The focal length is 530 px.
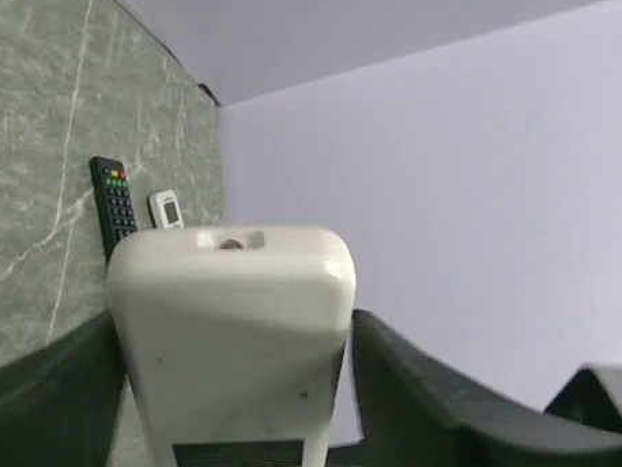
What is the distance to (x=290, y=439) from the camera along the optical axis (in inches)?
5.83

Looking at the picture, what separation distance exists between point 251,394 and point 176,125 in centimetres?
67.9

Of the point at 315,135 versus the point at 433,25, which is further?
the point at 315,135

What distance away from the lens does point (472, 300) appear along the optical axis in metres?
0.798

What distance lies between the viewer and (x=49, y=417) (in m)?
0.090

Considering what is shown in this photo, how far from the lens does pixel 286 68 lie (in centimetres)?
88.2

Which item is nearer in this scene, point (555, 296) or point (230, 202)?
point (555, 296)

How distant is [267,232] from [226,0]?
679 millimetres

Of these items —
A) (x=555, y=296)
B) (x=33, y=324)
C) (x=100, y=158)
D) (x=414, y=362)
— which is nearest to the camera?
(x=414, y=362)

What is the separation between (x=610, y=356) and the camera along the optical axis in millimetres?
744

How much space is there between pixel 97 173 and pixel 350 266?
1.593ft

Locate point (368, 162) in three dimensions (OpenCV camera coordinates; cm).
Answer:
(9.0, -11.3, 87.3)

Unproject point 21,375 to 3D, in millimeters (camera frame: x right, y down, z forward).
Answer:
(-51, 25, 88)

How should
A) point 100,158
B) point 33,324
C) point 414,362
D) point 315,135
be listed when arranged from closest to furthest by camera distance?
point 414,362 → point 33,324 → point 100,158 → point 315,135

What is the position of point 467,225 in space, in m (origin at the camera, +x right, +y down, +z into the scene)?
(0.231, -0.011, 0.818)

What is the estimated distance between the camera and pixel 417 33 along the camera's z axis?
836mm

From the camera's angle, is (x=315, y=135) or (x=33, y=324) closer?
(x=33, y=324)

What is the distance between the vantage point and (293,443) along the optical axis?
15.0cm

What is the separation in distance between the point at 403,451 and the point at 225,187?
85.6cm

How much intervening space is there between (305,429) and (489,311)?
27.39 inches

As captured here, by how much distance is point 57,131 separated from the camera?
50.4 cm

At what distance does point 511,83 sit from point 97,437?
33.22 inches

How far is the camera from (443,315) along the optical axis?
804 millimetres
